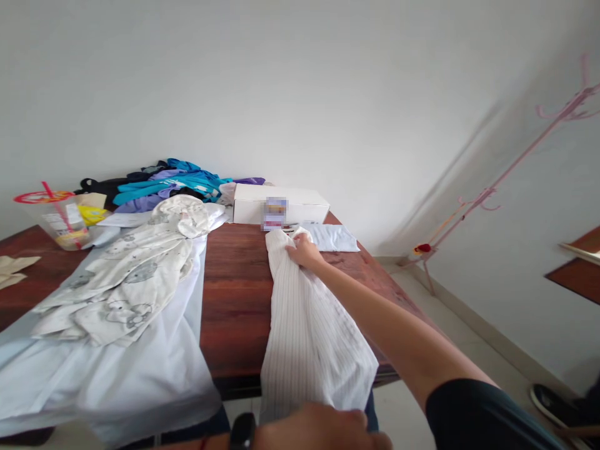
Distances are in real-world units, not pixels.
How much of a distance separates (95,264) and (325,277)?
0.483 m

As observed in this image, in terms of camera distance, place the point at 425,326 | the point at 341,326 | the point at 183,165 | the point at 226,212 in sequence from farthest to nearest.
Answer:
the point at 183,165 → the point at 226,212 → the point at 341,326 → the point at 425,326

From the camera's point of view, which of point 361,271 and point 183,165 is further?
point 183,165

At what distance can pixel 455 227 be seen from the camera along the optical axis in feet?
4.312

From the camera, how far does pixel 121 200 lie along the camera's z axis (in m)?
0.598

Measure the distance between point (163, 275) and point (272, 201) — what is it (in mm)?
412

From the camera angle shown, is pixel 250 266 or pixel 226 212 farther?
pixel 226 212

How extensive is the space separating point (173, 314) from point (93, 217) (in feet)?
1.648

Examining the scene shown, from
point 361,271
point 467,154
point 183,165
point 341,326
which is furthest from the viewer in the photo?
point 467,154

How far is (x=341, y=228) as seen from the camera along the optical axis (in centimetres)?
69.0

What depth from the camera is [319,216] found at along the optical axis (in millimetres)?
753

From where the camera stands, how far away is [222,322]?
33.9 centimetres

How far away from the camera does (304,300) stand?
0.403 m

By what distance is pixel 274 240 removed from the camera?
0.565 meters

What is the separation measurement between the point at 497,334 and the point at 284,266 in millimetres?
1700

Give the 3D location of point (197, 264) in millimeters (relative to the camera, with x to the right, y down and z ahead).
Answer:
(-248, 125, 442)

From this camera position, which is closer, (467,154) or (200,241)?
(200,241)

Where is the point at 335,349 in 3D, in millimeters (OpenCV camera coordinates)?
(58, 275, 336)

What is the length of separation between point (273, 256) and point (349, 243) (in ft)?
0.880

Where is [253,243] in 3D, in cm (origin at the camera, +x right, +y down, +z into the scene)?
(-14.5, 7.7, 59.0)

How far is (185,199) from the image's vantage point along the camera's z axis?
2.070 feet

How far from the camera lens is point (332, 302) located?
16.68 inches

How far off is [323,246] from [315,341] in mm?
332
